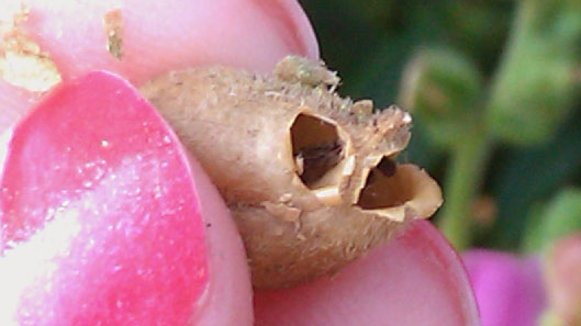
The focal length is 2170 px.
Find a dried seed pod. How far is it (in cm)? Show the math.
Location: (297, 164)
Edge pixels: (160, 76), (399, 229)
Size in the image = sqrt((399 - 160)^2 + (229 - 76)^2) = 284 px
Physical size: about 1.3 cm
Distance = focal length * physical size / size in the image = 2170 * 1.3 / 284 = 9.9 cm
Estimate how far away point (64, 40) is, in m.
0.107
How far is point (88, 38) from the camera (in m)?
0.108
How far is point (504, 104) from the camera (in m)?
0.157
